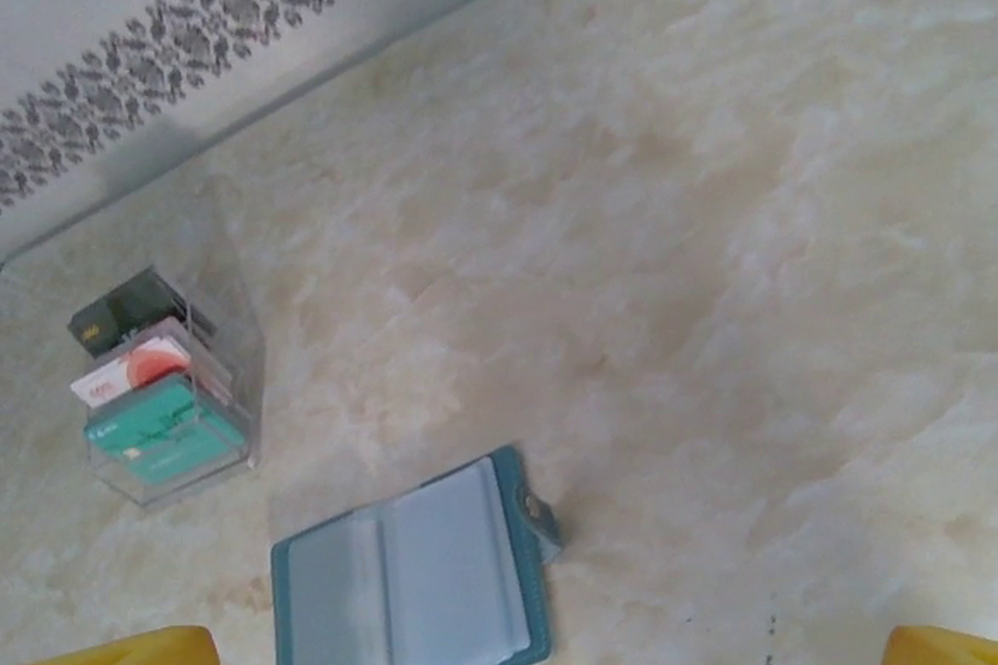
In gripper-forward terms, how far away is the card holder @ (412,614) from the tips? 17.5 cm forward.
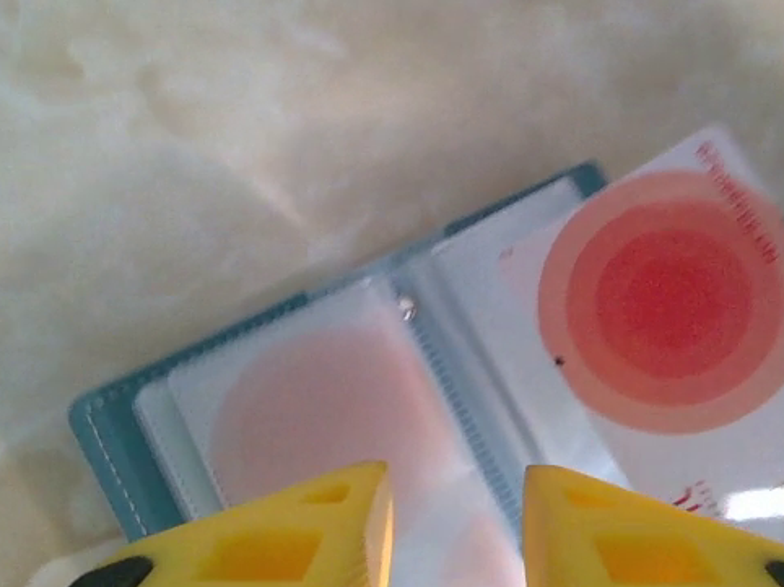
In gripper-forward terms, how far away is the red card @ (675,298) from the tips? 4.4 cm forward.
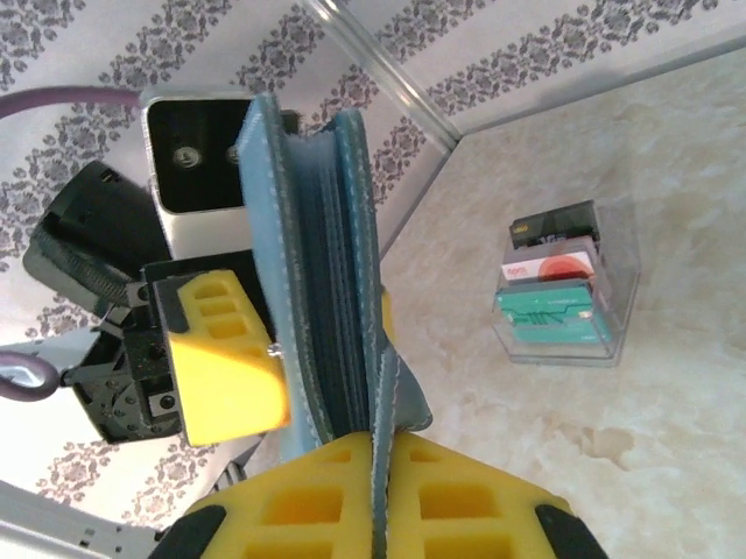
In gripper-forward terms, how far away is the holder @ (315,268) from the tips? 2.1 cm forward.
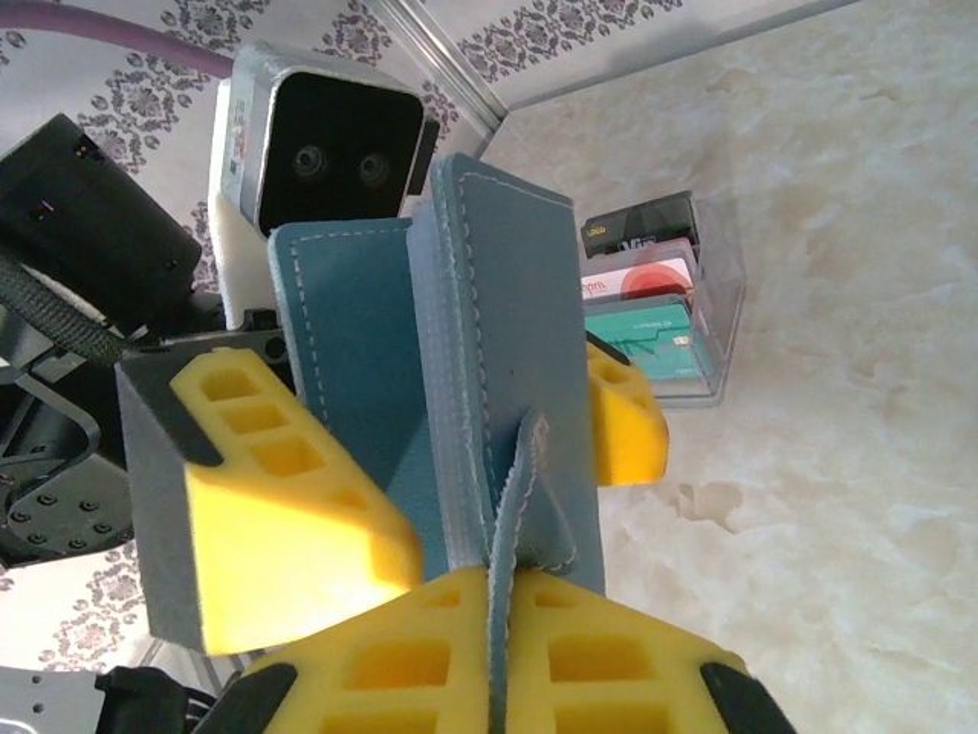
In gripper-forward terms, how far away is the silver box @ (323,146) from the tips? 9.3 cm forward.
